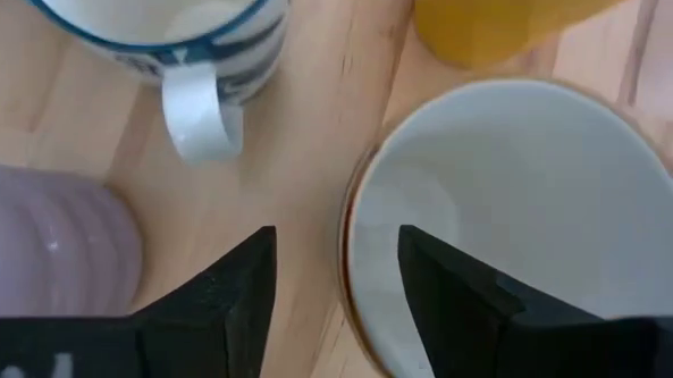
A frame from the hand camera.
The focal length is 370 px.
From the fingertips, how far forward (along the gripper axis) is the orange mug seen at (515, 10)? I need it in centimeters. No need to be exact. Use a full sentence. Looking down the gripper's axis, the fingertips are behind the orange mug seen at (515, 10) by 7 centimeters.
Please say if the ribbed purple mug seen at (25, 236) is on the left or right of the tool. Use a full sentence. Compared with the jaws, the ribbed purple mug seen at (25, 236) is off to the left.
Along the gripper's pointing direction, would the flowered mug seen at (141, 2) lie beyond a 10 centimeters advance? yes
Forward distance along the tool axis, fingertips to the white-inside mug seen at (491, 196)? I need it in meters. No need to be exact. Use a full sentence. Counting only the direction the gripper points, the white-inside mug seen at (491, 196) is ahead of the jaw tips by 0.05 meters.
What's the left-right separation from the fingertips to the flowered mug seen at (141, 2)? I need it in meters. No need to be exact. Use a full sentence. The side-to-side move that centers the gripper on the flowered mug seen at (141, 2) is 0.10 meters left.
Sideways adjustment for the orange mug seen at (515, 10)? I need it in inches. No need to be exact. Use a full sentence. The horizontal offset in the image from the tool tip to the orange mug seen at (515, 10) is 3 inches right.
